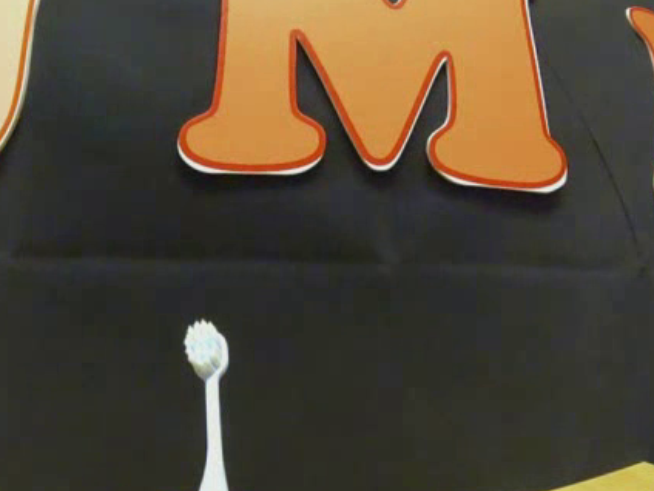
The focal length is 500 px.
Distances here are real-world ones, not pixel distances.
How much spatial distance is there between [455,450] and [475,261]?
22.6cm

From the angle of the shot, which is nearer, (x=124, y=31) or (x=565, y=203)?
(x=124, y=31)

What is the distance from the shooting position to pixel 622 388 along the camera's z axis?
1.751ft

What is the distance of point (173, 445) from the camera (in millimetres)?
412

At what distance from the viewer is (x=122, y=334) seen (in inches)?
15.74

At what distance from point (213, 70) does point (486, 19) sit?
30.3cm

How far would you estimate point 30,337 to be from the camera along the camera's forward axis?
0.38 metres

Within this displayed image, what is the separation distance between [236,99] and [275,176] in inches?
3.37

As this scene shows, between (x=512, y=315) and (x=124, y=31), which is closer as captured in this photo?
(x=124, y=31)

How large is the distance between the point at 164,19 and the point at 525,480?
27.52 inches

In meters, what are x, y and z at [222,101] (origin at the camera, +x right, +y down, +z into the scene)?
(-0.086, -0.146, 0.412)

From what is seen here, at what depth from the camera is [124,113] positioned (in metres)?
0.40

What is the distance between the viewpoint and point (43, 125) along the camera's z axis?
1.243 feet

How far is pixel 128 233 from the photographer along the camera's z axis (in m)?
0.40

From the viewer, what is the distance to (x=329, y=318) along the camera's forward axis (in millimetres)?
446

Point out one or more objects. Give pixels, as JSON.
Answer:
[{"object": "white toothbrush", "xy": [209, 446]}]

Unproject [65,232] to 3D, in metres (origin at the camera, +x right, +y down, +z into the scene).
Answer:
(-0.226, -0.016, 0.387)
